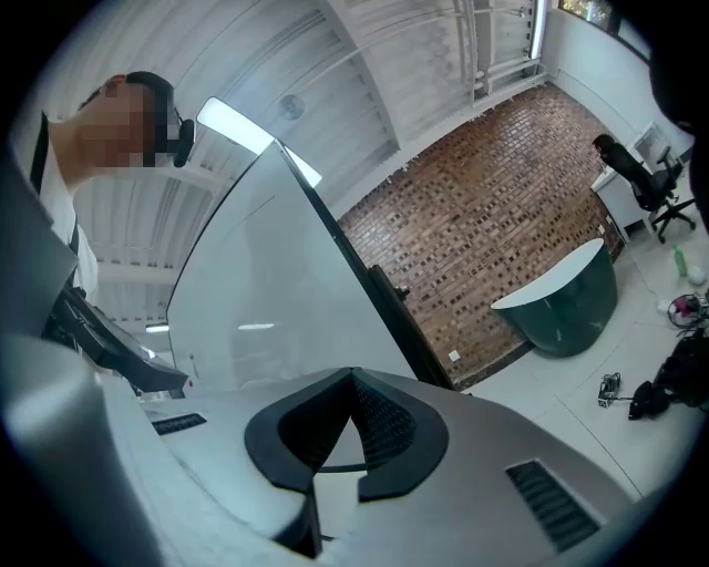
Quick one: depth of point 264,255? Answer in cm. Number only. 39
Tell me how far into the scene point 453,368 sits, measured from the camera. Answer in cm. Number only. 163
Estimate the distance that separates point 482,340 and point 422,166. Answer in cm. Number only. 221
